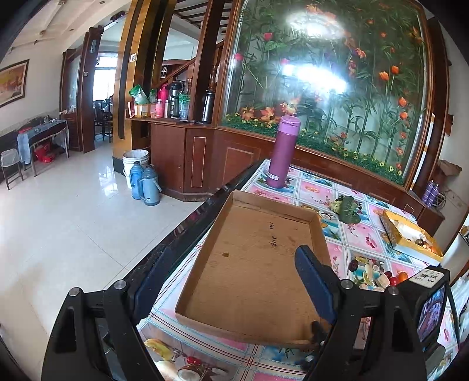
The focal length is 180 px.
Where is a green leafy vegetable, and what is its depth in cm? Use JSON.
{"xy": [347, 209], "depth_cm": 43.9}
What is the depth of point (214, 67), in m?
1.33
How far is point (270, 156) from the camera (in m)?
1.39
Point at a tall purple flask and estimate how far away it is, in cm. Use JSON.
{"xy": [282, 152], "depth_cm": 50.5}
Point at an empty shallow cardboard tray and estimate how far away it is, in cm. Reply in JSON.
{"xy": [258, 264], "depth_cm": 28.6}
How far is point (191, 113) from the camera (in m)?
1.45
